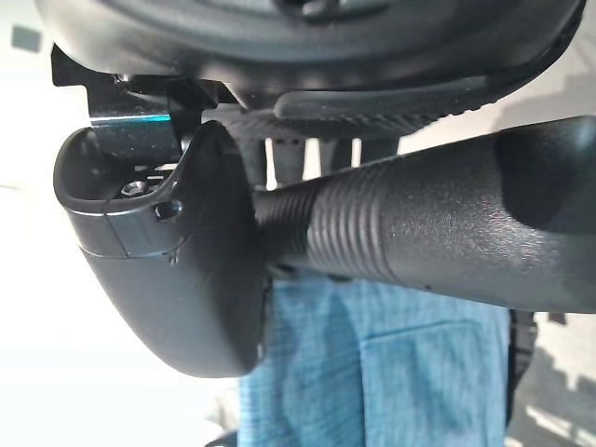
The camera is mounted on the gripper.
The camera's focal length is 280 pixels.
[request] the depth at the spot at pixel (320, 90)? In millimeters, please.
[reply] 61
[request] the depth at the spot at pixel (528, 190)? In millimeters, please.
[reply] 66
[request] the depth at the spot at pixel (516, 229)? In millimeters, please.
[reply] 66
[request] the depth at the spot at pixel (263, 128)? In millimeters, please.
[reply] 94
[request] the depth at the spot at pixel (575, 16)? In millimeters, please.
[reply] 53
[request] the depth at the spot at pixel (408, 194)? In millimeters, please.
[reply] 82
